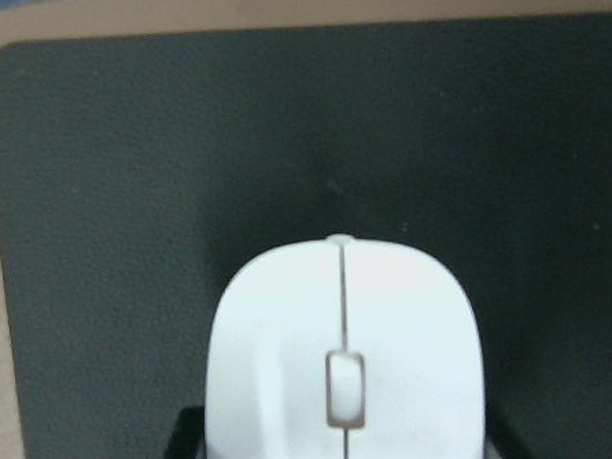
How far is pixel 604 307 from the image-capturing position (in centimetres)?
16.7

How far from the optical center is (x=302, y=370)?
133mm

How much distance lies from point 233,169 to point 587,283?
0.096m

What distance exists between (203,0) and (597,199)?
11.0cm

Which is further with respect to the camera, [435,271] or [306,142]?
[306,142]

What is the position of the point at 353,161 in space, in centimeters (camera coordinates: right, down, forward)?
(1.2, -1.7, 15.8)

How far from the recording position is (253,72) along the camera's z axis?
15.3 centimetres

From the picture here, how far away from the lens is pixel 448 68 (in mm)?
154

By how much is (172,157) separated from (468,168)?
0.243ft

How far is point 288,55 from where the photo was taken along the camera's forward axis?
0.152 meters

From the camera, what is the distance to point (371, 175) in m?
0.159

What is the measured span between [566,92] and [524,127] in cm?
1.3

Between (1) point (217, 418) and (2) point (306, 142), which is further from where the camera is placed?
(2) point (306, 142)

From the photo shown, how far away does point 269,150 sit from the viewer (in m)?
0.157

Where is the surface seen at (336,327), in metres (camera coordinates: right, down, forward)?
(0.006, 0.020, 0.132)

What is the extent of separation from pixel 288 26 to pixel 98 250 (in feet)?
0.241

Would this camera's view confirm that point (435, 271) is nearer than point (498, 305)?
Yes

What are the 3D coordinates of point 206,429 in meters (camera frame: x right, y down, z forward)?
(-0.021, 0.042, 0.135)

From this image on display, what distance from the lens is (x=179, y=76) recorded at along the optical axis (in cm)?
15.2

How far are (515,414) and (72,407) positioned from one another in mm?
117

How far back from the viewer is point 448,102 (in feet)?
0.511
